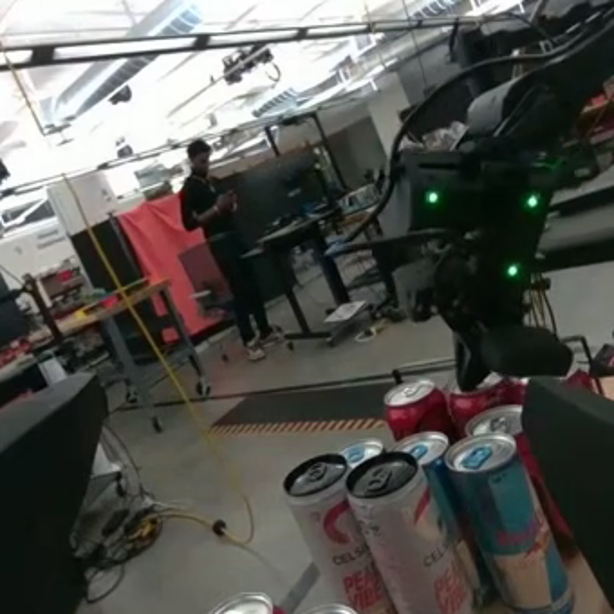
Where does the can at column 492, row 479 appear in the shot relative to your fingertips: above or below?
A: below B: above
A: below

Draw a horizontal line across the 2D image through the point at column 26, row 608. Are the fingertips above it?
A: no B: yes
B: yes

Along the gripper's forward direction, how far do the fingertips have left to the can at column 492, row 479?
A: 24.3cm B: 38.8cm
A: 24.3cm

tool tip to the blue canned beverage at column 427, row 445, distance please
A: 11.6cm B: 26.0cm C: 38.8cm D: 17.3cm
C: 38.8cm

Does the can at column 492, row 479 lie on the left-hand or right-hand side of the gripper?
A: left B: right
B: right

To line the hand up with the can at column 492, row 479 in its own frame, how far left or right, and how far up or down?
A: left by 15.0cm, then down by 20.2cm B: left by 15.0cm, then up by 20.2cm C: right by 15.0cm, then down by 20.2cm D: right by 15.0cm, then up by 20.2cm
C: right by 15.0cm, then down by 20.2cm

